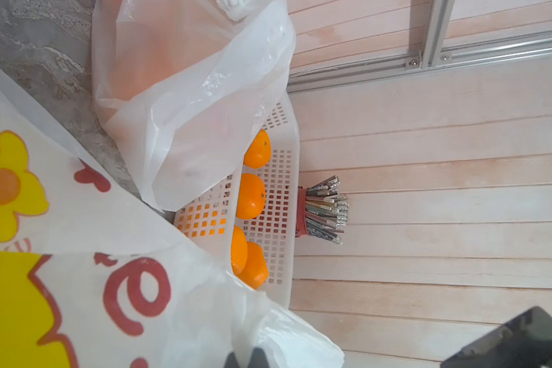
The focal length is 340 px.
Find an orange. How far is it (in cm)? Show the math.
Position in the image: (250, 204)
Endpoints: (249, 219), (255, 175)
Size in pixels = √((255 - 249)² + (219 - 175)²) = 44 px
Actual size ≈ 7.2 cm
Distance = focal length · actual size / size in pixels = 340 · 7.2 / 44 = 55.6 cm
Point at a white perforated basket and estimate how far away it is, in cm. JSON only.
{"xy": [207, 219], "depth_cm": 39.6}
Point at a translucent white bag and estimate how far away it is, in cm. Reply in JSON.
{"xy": [193, 36], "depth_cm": 28.5}
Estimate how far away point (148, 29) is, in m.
0.31
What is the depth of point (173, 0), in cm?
29.3
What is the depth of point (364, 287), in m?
0.73
